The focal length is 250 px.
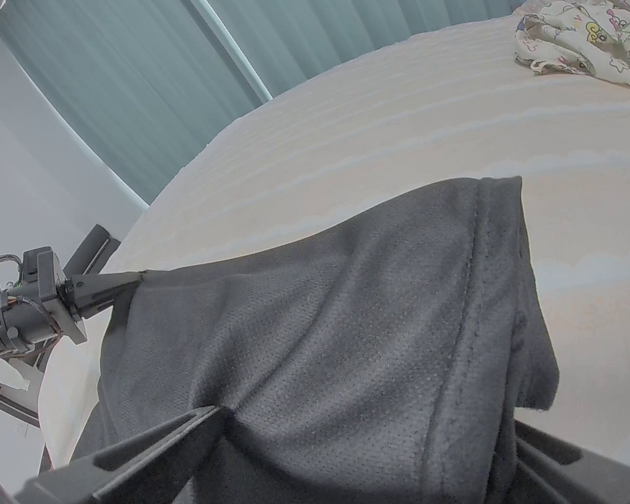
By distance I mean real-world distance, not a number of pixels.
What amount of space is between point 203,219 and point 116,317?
186mm

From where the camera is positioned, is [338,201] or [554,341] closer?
[554,341]

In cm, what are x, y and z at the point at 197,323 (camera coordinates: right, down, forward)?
(-7.1, 4.1, 13.7)

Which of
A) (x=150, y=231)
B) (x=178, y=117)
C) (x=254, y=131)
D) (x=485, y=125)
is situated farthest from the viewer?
(x=178, y=117)

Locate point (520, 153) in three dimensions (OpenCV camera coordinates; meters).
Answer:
(0.133, -0.070, 0.131)

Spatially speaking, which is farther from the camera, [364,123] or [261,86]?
[261,86]

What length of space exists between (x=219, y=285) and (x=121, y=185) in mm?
2530

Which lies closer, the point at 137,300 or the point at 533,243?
the point at 533,243

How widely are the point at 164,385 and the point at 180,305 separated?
57mm

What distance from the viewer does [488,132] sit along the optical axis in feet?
0.528

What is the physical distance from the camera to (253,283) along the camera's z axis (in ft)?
0.416

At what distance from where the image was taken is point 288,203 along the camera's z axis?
23.3 centimetres

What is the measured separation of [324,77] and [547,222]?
3.053 ft

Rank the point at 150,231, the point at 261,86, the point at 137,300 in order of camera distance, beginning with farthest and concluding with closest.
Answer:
the point at 261,86 → the point at 150,231 → the point at 137,300

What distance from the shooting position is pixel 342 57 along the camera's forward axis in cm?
116.8

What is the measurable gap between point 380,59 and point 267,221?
0.713 m

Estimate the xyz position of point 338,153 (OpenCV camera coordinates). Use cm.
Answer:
(2.4, -10.4, 25.6)

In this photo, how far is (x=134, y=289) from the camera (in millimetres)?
210

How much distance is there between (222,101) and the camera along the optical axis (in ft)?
4.694

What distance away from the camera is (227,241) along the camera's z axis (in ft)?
0.811

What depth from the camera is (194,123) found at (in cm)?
155.9

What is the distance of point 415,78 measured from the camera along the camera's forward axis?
34.0 cm

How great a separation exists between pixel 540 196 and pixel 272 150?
373 millimetres
